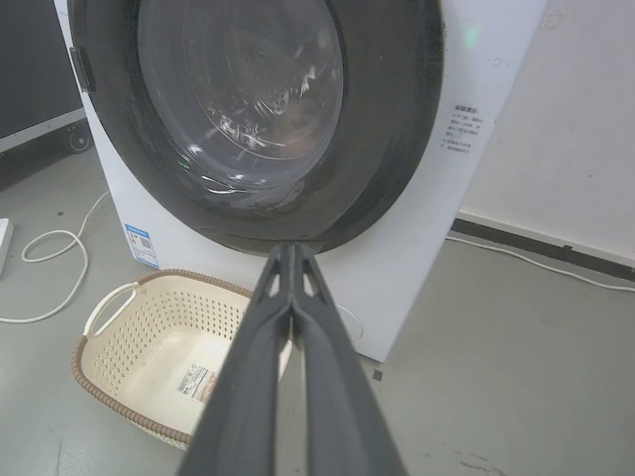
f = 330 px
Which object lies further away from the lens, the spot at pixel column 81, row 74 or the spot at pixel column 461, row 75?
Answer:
the spot at pixel column 81, row 74
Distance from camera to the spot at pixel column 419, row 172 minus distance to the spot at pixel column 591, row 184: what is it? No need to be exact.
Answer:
roughly -44 cm
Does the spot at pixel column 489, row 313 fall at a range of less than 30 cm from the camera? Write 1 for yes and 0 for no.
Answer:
0
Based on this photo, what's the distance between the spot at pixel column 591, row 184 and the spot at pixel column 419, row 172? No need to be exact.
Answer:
roughly 70 cm
